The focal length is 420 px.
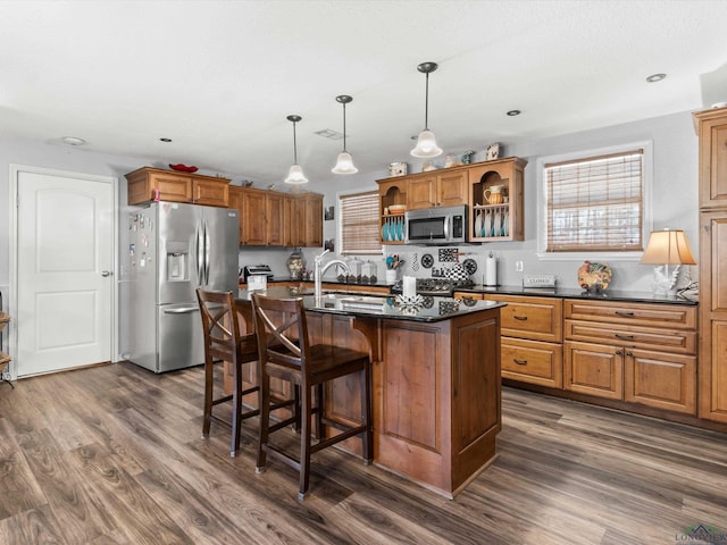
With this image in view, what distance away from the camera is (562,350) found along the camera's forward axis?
3586mm

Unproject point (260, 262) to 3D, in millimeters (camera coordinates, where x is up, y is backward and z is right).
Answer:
(148, -6414, -1580)

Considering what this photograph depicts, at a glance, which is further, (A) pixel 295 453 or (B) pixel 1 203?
(B) pixel 1 203

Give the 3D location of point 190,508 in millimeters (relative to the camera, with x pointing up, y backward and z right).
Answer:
(-1161, -2055, -853)

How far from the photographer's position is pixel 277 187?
6660mm

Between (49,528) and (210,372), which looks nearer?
(49,528)

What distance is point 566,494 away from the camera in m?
2.17

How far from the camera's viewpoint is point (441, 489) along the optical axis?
2.17 m

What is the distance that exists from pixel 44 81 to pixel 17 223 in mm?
2104

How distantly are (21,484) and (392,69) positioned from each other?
329 centimetres

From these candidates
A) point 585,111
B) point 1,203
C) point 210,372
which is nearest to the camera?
point 210,372

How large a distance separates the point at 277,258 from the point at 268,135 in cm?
271

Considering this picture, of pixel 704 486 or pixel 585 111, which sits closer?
pixel 704 486

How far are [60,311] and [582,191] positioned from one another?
18.5 feet

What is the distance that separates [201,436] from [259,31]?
8.49 ft

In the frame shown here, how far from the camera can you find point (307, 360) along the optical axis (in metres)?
2.13

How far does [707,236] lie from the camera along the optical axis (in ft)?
9.56

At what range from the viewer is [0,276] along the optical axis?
4223 millimetres

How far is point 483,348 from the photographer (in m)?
2.43

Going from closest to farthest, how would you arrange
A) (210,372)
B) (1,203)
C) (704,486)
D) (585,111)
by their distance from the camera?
(704,486) < (210,372) < (585,111) < (1,203)

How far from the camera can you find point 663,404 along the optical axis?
10.2 ft

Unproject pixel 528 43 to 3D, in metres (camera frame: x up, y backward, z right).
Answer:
(1.34, -2.44, 0.97)

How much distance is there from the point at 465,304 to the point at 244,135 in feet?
9.65
